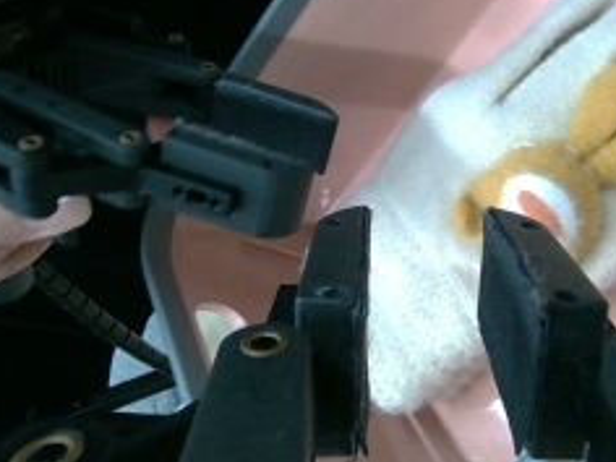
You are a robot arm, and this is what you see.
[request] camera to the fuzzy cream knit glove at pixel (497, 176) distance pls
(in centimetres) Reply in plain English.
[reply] From where the picture was taken, the fuzzy cream knit glove at pixel (497, 176) is about 17 cm away.
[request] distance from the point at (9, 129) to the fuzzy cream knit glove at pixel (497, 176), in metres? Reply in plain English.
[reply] Between the point at (9, 129) and the fuzzy cream knit glove at pixel (497, 176), the distance is 0.13 m.
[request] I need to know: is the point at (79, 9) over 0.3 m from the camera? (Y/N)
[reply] N.
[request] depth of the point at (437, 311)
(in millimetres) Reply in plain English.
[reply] The point at (437, 311) sits 187 mm from the camera.
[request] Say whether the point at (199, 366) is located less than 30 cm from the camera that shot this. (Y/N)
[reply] Y.
